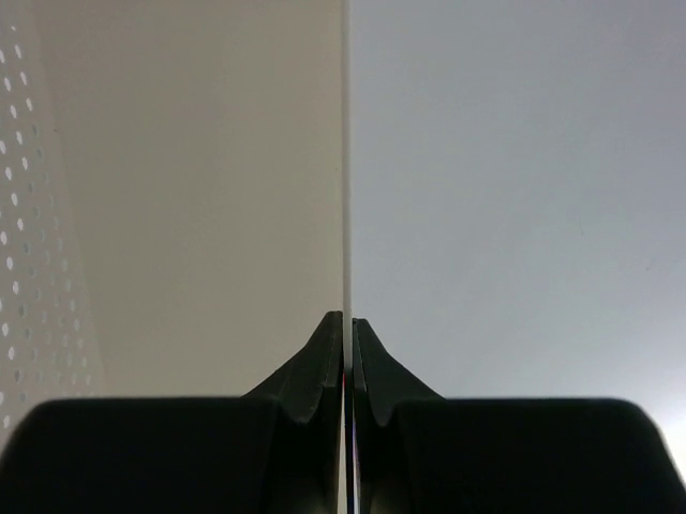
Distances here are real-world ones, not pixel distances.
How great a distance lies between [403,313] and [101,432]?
1.354 ft

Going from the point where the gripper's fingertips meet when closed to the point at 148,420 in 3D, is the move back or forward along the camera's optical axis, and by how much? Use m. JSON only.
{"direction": "back", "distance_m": 0.114}

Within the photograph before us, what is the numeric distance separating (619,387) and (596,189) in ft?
0.760

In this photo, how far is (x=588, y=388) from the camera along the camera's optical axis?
1.542ft

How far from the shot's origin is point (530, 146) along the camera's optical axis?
1.277 ft

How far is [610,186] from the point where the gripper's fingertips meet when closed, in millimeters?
369

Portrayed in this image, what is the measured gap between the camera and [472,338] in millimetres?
448

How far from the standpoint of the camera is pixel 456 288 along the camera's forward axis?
0.430 meters

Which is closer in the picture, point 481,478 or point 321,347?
point 481,478

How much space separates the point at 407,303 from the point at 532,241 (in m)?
0.137

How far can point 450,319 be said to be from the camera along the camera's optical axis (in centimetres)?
44.1

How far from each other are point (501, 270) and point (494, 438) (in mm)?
417

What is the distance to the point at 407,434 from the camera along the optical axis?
3.2 cm

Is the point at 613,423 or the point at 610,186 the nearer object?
the point at 613,423

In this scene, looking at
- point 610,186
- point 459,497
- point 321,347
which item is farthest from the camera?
point 610,186

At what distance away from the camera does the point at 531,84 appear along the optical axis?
1.227 ft

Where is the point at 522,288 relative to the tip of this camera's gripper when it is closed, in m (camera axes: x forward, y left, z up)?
(0.282, -0.179, -0.005)

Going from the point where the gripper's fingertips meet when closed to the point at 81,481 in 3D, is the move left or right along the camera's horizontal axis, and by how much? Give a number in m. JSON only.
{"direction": "left", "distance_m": 0.017}

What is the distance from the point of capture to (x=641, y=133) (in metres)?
0.388

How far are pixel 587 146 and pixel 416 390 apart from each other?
1.293ft

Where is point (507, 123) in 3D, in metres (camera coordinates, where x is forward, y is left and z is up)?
(0.383, -0.143, 0.127)

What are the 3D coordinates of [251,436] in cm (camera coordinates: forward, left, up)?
(3.4, 0.8, -1.4)

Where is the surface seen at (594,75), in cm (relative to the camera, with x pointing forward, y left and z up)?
(37.4, -21.8, 16.8)

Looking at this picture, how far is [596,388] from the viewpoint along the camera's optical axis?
1.542ft

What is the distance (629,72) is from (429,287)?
266 millimetres

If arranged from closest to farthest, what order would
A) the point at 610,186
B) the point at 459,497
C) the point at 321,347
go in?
the point at 459,497 < the point at 321,347 < the point at 610,186
